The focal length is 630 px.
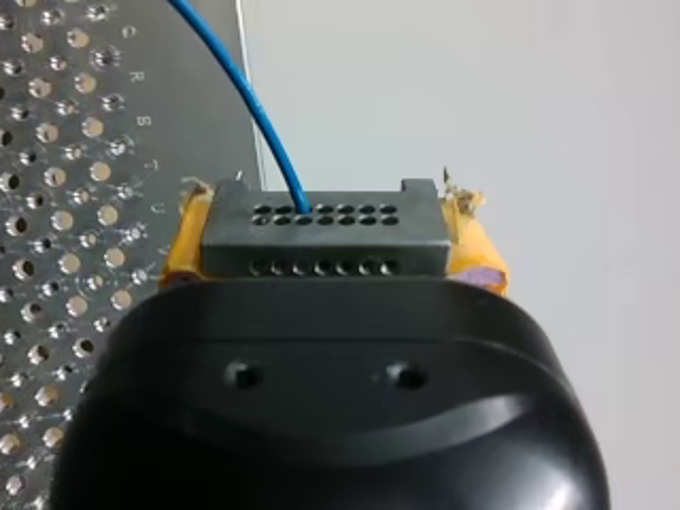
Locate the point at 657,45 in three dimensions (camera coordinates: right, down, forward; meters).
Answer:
(0.163, -0.108, 0.340)

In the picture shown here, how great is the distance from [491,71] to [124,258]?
20.2cm

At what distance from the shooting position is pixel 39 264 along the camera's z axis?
285mm

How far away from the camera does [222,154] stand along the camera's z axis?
0.975 feet

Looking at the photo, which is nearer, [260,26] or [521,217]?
[260,26]

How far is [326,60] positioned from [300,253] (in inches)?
8.50

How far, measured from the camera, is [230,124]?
0.297 m

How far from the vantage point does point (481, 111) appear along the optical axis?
32.5 centimetres

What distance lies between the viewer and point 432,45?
31.8cm

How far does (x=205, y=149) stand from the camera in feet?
0.971

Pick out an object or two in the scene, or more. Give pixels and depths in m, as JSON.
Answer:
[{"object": "rigid connector", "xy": [324, 243], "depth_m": 0.113}]

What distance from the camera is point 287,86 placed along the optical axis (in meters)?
0.306

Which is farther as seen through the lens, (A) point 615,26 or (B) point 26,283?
(A) point 615,26

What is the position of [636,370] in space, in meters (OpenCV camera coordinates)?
(0.159, 0.062, 0.353)

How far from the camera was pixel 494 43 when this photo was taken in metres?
0.324

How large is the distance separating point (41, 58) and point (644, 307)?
326 millimetres

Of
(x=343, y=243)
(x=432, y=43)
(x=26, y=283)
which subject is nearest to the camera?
(x=343, y=243)

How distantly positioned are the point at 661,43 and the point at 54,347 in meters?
0.339
